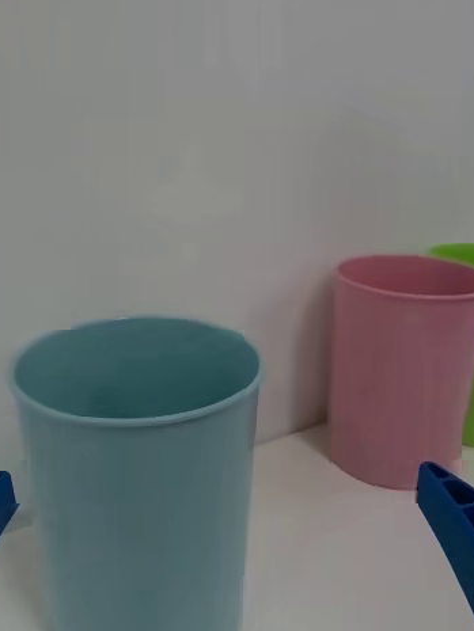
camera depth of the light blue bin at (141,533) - 0.305 m.
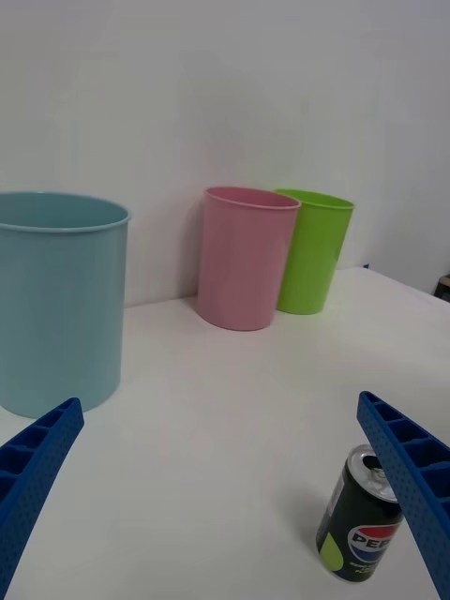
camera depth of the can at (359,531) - 0.277 m.
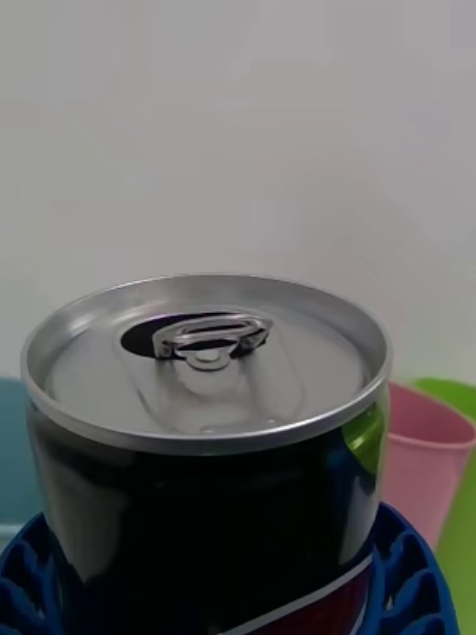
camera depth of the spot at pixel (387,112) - 0.564 m.
